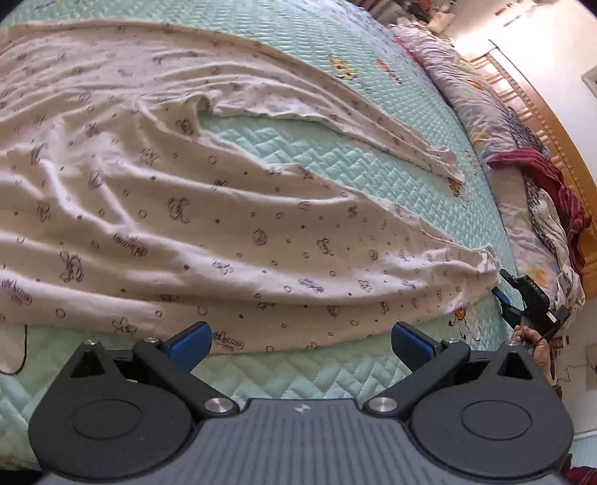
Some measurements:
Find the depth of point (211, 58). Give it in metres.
0.267m.

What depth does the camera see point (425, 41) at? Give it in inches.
43.1in.

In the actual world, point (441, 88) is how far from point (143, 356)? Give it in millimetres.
1439mm.

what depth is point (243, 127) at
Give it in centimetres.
25.7cm.

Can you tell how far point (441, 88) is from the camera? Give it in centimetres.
101.5cm.

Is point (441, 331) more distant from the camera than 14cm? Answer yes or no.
Yes.

